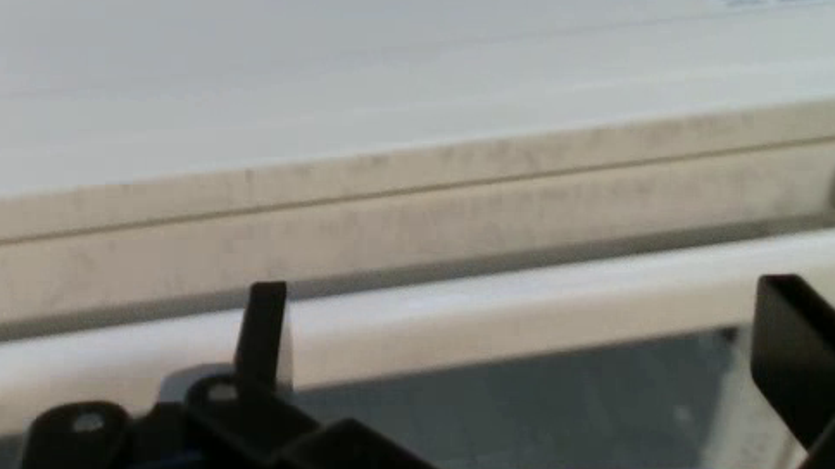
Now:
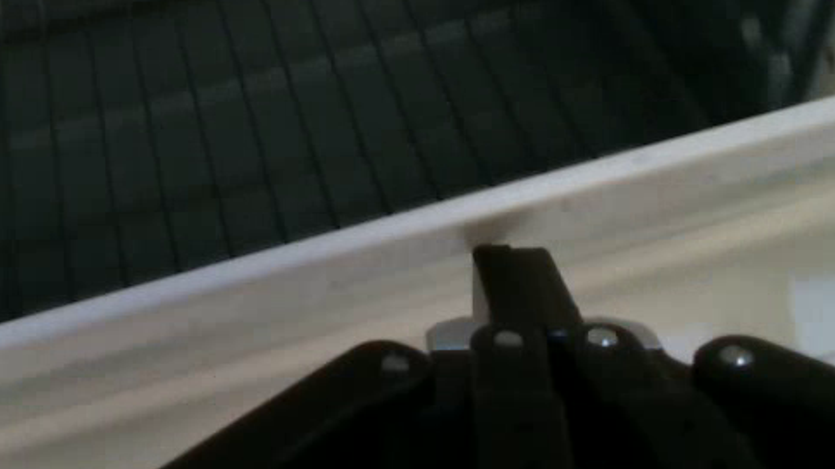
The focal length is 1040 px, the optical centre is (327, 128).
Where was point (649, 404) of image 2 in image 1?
on the gripper
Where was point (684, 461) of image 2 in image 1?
on the gripper
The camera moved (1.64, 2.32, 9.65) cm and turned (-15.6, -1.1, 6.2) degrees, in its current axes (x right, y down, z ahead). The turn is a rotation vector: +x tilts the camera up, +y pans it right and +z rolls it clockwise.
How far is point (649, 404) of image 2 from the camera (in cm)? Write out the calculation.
In image 1: it moves with the camera, so can't triangulate
Depth ≈ 11.6 cm
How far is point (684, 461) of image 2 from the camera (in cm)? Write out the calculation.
In image 1: it moves with the camera, so can't triangulate
Depth ≈ 10.6 cm
